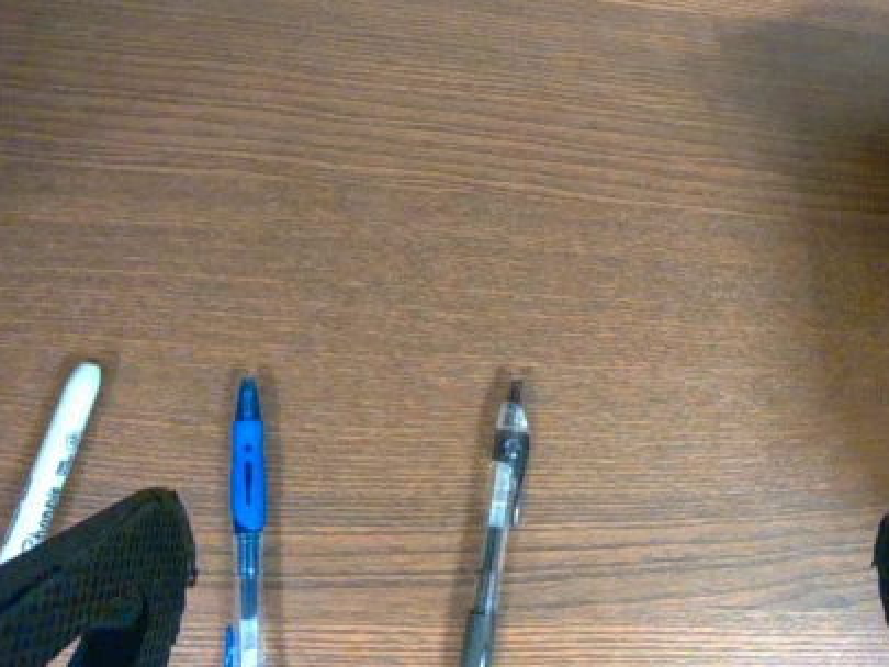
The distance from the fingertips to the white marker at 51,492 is ten inches.
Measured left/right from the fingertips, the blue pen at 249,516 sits four inches to the left.
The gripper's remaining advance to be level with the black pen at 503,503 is six inches.
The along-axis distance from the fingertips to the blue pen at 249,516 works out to five inches.
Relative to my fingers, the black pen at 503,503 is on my left.
